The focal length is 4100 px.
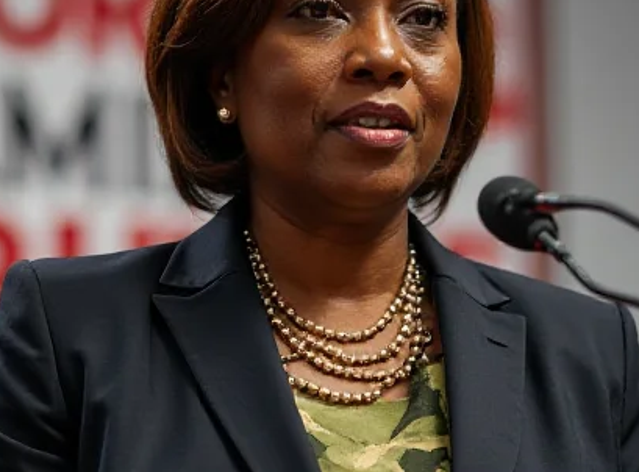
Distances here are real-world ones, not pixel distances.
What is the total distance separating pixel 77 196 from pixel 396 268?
5.57 m

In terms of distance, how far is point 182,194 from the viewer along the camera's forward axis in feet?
14.6

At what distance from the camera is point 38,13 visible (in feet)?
32.5

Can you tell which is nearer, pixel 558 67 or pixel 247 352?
pixel 247 352

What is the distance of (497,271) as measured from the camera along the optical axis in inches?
175

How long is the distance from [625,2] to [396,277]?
7316 mm

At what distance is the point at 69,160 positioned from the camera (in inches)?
387

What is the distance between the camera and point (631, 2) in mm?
11550

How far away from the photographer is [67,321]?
13.0ft

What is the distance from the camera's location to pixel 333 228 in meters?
4.20

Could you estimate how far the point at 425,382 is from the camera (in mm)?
4134

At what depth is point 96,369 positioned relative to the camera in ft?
12.8

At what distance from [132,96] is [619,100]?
189cm

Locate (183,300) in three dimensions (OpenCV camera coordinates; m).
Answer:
(-0.13, 0.06, 4.05)

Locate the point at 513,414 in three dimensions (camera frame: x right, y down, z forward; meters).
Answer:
(0.19, 0.17, 3.94)

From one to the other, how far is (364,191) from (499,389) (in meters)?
0.23

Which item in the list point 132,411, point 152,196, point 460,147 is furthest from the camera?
point 152,196

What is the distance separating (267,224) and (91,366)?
17.1 inches

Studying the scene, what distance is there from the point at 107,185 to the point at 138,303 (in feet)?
19.2

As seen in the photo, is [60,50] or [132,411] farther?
[60,50]

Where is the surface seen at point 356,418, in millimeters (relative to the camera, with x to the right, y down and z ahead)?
(37, 178, 4016)

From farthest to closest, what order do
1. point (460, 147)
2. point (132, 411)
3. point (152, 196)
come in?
point (152, 196), point (460, 147), point (132, 411)

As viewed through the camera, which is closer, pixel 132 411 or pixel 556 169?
pixel 132 411
